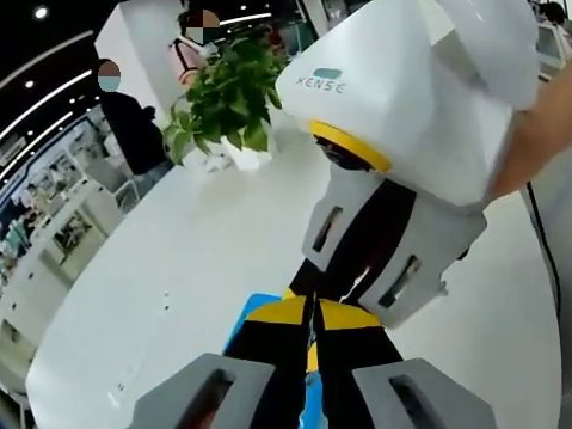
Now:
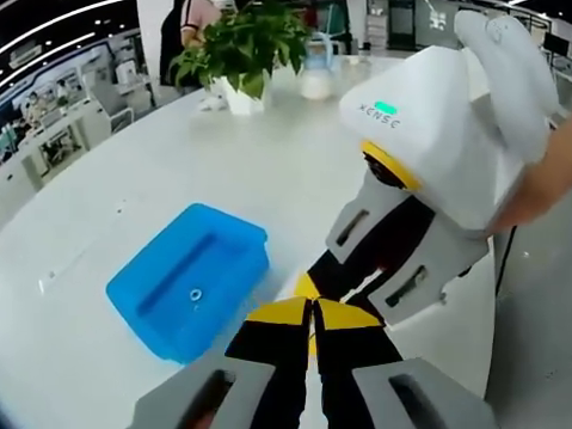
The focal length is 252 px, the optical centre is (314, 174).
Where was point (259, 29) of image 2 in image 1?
[245, 80]
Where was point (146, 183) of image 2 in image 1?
[181, 270]
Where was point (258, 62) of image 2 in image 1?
[252, 112]
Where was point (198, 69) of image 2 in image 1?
[195, 137]
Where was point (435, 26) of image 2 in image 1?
hidden
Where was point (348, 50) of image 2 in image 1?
hidden
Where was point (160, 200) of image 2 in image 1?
[205, 286]
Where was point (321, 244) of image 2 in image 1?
hidden
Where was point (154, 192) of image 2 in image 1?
[195, 279]
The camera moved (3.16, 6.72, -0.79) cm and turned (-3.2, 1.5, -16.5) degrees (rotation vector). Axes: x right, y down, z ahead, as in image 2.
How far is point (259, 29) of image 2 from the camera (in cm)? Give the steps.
Same point in image 1: (245, 80)
Lens distortion: too large to triangulate
Depth by eye ~ 53.3 cm
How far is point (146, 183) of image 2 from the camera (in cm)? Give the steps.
Same point in image 1: (181, 270)
Lens distortion: too large to triangulate
Depth by eye ~ 45.0 cm
